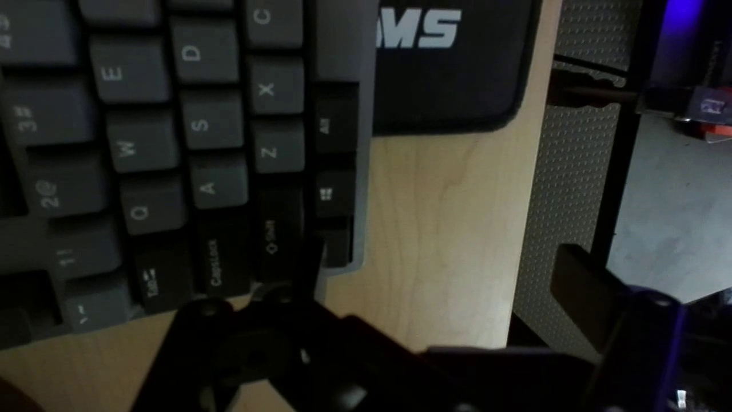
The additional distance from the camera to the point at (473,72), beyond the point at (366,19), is 1.8 inches.
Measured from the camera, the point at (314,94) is 5.2 inches away.
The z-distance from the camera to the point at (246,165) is 5.3 inches.
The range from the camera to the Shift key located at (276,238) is 5.7 inches.
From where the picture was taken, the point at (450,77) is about 6.7 inches away.
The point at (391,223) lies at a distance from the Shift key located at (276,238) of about 2.5 inches.
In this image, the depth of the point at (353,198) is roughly 5.8 inches.
